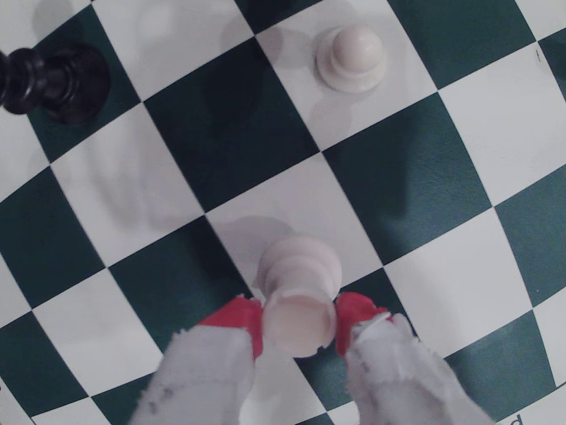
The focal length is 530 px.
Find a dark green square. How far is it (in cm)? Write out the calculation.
Pixel: (403, 168)
Edge pixels: (353, 208), (466, 149)
Apparent size = sqrt((466 - 353)^2 + (208 - 149)^2) = 127 px
Real size: about 3.6 cm
Distance from the camera = focal length * real size / apparent size = 530 * 3.6 / 127 = 15.0 cm
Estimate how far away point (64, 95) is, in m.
0.13
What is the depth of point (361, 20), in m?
0.14
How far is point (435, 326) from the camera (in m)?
0.15
